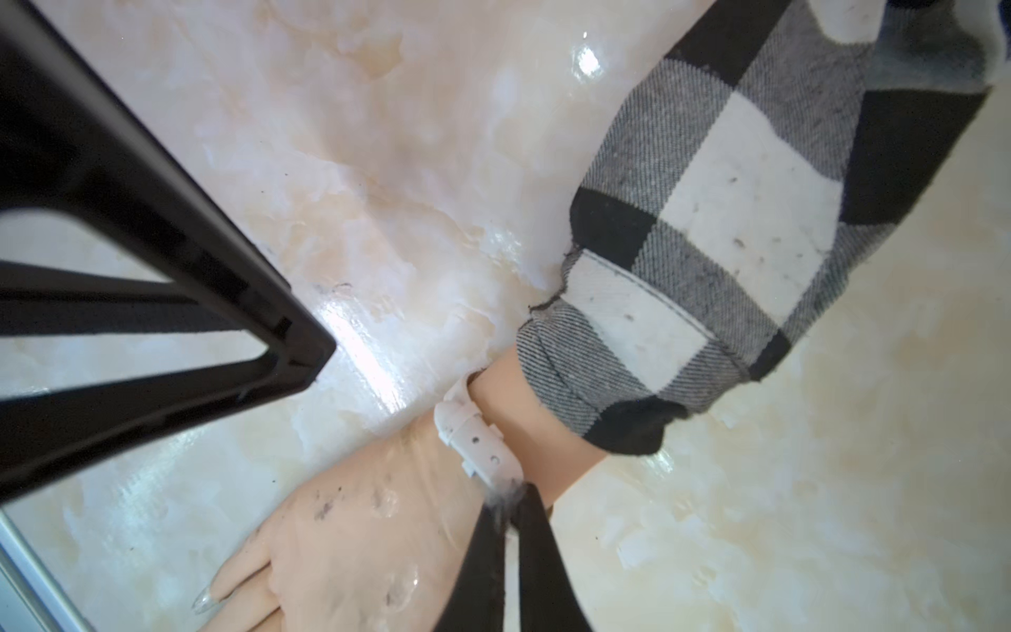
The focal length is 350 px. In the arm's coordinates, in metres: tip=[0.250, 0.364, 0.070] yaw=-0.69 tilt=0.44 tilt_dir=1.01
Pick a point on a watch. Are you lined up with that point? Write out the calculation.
Watch: pixel (475, 438)
Where the gripper would land: (512, 434)
Error right in the image ≈ -0.008 m
Error up in the image ≈ 0.018 m
Image right, in the arm's axes = (cos(yaw), sin(yaw)) = (cos(-0.69), sin(-0.69)) = (0.771, -0.637)
Image up, in the arm's axes = (-sin(yaw), cos(yaw)) = (0.637, 0.771)
Move = error right × image right + error up × image up = -0.008 × (0.771, -0.637) + 0.018 × (0.637, 0.771) = (0.005, 0.019) m
Goal = tip + move = (0.250, 0.364) + (0.005, 0.019) = (0.255, 0.383) m
Distance to move = √(0.005² + 0.019²) = 0.01965 m
Lined up (within 0.02 m)? 0.01965 < 0.02, so yes
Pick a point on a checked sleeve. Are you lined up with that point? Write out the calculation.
Checked sleeve: pixel (711, 246)
Where the gripper would land: (512, 434)
Error right in the image ≈ 0.051 m
Error up in the image ≈ 0.067 m
Image right, in the arm's axes = (cos(yaw), sin(yaw)) = (cos(-0.69), sin(-0.69)) = (0.771, -0.637)
Image up, in the arm's axes = (-sin(yaw), cos(yaw)) = (0.637, 0.771)
Move = error right × image right + error up × image up = 0.051 × (0.771, -0.637) + 0.067 × (0.637, 0.771) = (0.082, 0.019) m
Goal = tip + move = (0.250, 0.364) + (0.082, 0.019) = (0.332, 0.383) m
Distance to move = √(0.082² + 0.019²) = 0.084 m
Lined up (within 0.02 m)? 0.084 ≥ 0.02, so no
